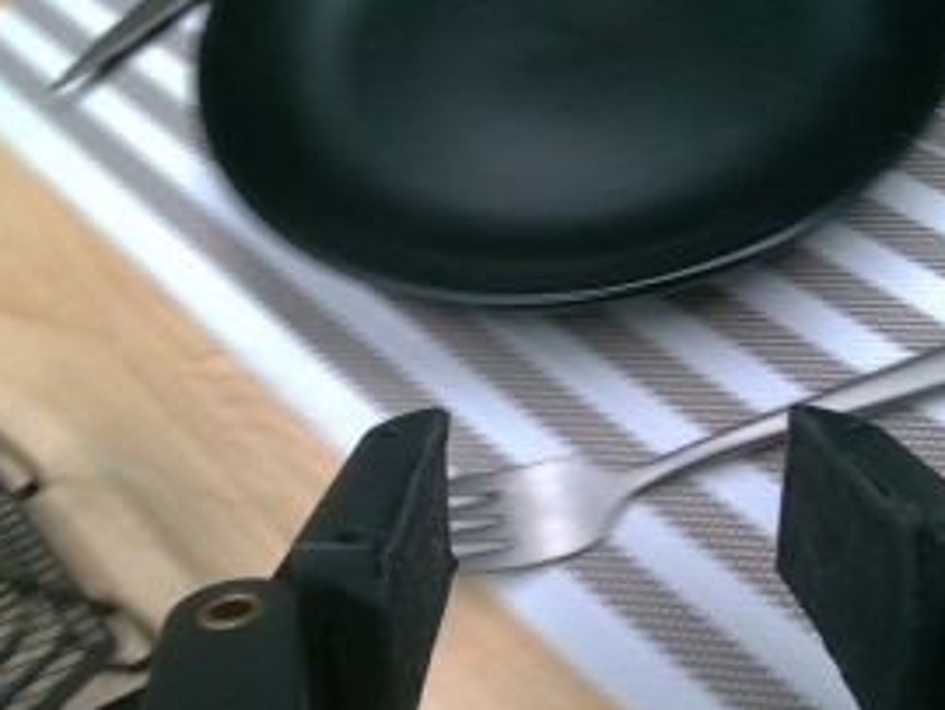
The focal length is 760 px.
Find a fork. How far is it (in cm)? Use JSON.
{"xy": [533, 512], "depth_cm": 17.6}
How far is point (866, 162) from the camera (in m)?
0.17
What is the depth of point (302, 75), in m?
0.23
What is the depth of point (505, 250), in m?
0.19
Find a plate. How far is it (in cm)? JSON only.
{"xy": [509, 148], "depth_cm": 21.2}
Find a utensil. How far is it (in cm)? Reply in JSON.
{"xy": [138, 29], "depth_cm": 26.1}
